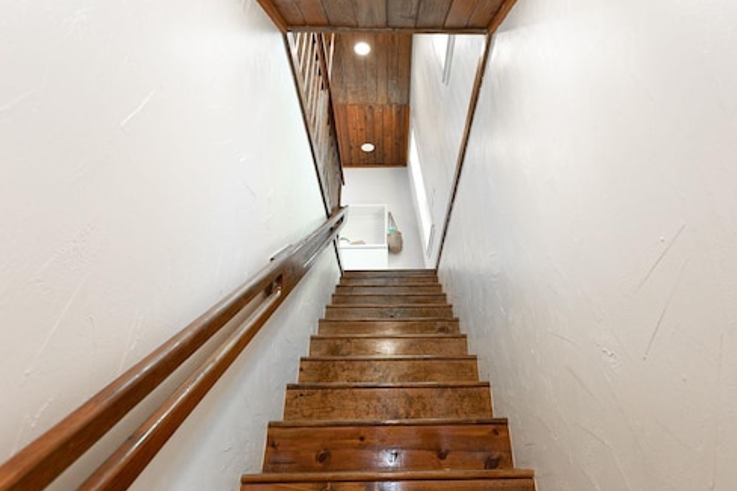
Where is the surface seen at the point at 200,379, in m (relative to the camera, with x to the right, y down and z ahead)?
(-0.34, 0.27, 0.98)

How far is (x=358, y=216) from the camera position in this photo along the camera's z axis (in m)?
6.61

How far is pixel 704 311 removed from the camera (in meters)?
0.65

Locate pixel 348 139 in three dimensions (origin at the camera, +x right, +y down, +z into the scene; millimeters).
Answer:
(-275, -1492, 6486)

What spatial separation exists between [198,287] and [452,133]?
2.30 meters

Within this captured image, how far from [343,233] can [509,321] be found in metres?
4.97

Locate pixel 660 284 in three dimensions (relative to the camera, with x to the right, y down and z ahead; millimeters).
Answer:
(488, 65, 752)

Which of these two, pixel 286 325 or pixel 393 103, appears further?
pixel 393 103

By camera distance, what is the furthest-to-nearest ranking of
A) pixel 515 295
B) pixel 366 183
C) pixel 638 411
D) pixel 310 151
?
pixel 366 183, pixel 310 151, pixel 515 295, pixel 638 411

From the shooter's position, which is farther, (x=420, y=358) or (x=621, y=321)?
(x=420, y=358)

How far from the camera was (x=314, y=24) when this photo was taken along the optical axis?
1.78 metres

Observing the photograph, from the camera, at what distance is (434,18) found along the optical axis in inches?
66.9

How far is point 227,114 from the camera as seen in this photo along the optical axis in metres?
1.28

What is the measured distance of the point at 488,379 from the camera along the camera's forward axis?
6.64 ft

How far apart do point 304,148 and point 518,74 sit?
113cm

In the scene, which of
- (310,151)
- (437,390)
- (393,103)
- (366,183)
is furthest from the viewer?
(366,183)

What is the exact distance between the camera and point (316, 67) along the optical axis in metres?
2.71

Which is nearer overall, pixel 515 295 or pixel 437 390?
pixel 515 295

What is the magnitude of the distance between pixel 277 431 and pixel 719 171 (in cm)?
158

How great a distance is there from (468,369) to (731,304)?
171cm

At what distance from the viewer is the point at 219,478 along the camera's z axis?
1.29 metres

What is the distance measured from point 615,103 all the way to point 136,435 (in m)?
1.05

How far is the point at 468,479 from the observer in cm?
144
